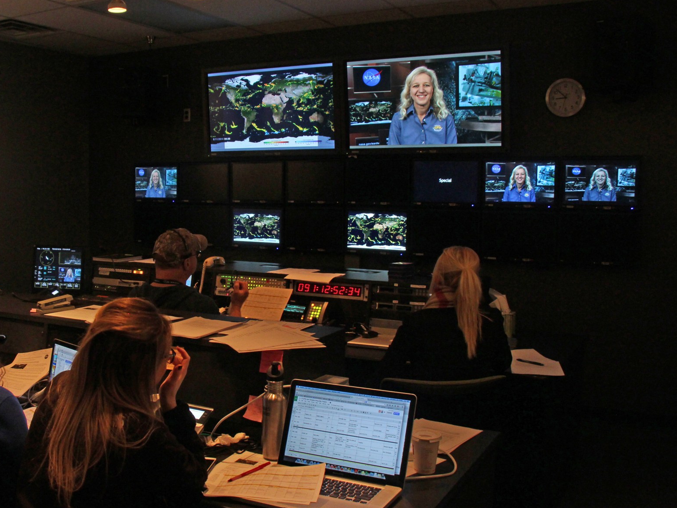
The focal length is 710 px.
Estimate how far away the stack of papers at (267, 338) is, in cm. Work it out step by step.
Edges: (210, 341), (310, 335)
Real size: about 32.7 cm
Size in the image = sqrt((310 - 210)^2 + (341 - 335)^2) = 100 px
Distance from the camera = focal length * real size / size in the image = 710 * 32.7 / 100 = 232.2 cm
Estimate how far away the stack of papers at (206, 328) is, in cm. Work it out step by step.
Edges: (171, 323), (240, 323)
Real size: about 24.1 cm
Size in the image = 240 - 171 = 69 px
Distance from the camera = focal length * real size / size in the image = 710 * 24.1 / 69 = 248.0 cm
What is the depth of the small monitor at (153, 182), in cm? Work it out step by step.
Edges: (134, 183), (177, 183)
Real size: about 37.0 cm
Size in the image = 177 - 134 = 43 px
Distance from the camera = focal length * real size / size in the image = 710 * 37.0 / 43 = 610.9 cm
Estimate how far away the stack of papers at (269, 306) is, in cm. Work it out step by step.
Edges: (241, 315), (292, 290)
Real size: about 28.2 cm
Size in the image = sqrt((292 - 241)^2 + (315 - 290)^2) = 57 px
Distance from the camera = focal length * real size / size in the image = 710 * 28.2 / 57 = 351.3 cm
